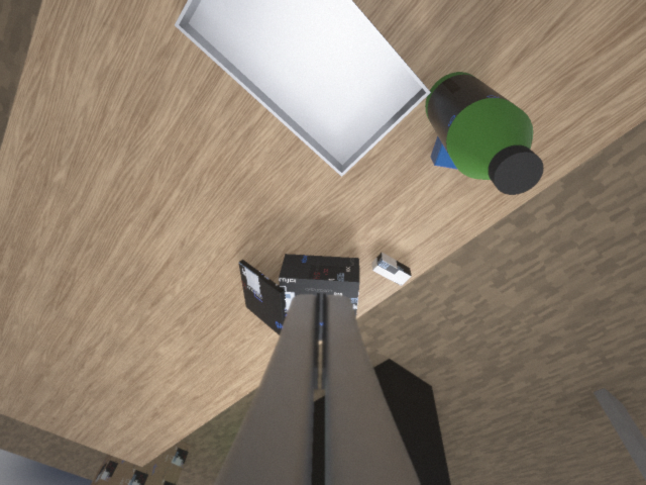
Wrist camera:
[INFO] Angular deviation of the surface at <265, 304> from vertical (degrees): 51
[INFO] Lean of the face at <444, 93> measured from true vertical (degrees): 0
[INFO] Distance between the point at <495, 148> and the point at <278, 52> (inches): 9.5
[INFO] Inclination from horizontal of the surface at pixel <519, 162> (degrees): 0
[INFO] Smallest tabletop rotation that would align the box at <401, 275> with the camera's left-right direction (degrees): 31
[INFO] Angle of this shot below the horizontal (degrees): 54
